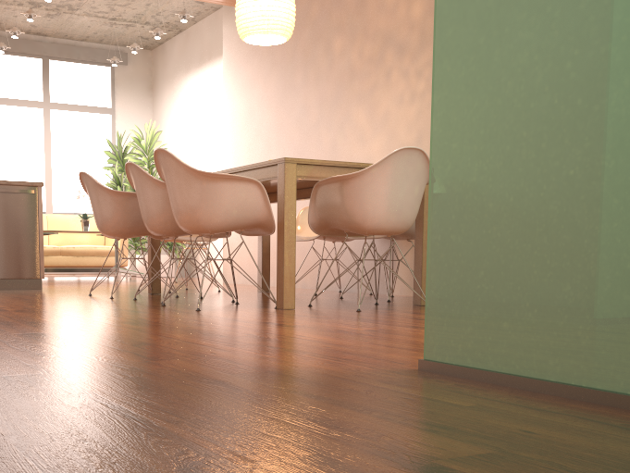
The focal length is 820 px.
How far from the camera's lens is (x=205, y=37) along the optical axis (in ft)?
36.6

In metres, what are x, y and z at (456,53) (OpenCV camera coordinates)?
(0.33, -0.42, 2.02)

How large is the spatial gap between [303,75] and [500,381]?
20.0ft

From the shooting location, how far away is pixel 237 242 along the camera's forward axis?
873cm

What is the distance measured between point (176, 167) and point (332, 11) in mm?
3360

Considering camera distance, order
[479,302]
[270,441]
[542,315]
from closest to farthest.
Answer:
[270,441] < [542,315] < [479,302]

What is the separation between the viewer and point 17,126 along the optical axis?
11.7 meters

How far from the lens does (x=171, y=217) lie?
5.00 meters

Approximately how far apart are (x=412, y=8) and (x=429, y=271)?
465 centimetres

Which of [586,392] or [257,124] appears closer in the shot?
[586,392]

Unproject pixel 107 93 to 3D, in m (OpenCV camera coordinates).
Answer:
(-3.09, -2.11, 12.43)

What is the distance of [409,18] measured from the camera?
6.39m

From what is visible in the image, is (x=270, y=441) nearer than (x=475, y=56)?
Yes

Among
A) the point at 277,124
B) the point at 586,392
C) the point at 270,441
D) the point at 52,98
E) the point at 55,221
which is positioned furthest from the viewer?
the point at 52,98

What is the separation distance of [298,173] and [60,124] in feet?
27.7

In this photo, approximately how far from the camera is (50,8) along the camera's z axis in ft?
35.1

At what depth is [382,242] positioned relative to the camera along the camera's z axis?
6568 mm

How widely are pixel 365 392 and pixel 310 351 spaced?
769 mm

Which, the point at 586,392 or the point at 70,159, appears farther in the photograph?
the point at 70,159

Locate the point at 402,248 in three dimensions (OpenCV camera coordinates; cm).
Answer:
(67, 10, 635)

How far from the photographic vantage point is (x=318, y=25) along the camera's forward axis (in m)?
7.45

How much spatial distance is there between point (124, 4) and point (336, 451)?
10192 mm

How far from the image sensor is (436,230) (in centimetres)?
205
